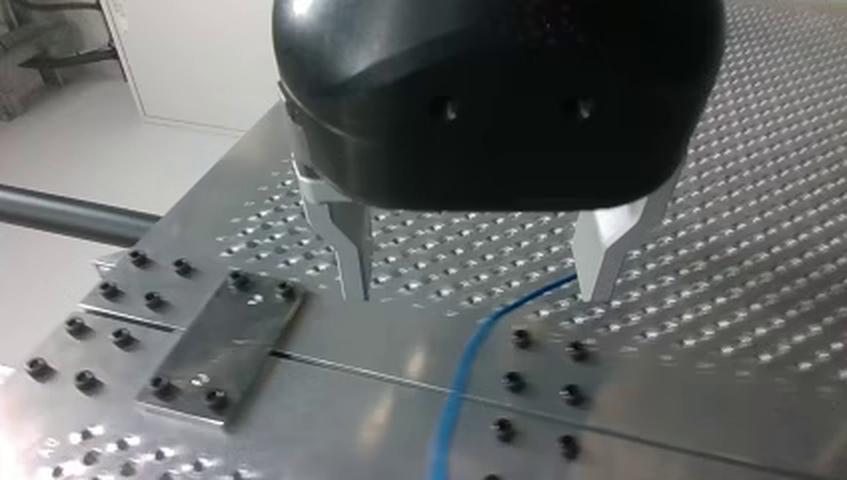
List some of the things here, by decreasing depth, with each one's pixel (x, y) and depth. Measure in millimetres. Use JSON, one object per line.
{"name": "black metal tube", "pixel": [20, 207], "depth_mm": 477}
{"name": "black bolt", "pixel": [138, 259], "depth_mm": 379}
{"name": "black bolt", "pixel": [180, 267], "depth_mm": 374}
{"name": "black bolt", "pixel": [238, 279], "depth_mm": 360}
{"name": "black bolt", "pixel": [108, 291], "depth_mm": 358}
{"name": "black bolt", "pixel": [152, 301], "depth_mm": 352}
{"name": "black bolt", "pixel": [74, 327], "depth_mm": 338}
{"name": "black bolt", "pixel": [120, 337], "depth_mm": 337}
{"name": "black bolt", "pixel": [522, 339], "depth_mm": 335}
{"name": "black bolt", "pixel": [578, 351], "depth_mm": 329}
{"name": "black bolt", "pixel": [38, 369], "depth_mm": 316}
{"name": "rectangular metal plate", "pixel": [212, 369], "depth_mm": 316}
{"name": "black bolt", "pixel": [514, 383], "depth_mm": 314}
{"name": "black bolt", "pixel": [84, 381], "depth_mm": 310}
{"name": "black bolt", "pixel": [572, 395], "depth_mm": 309}
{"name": "black bolt", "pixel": [160, 387], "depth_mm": 301}
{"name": "black bolt", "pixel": [216, 401], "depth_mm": 295}
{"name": "black bolt", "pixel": [502, 429], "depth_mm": 294}
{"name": "black bolt", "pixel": [568, 445], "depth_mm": 286}

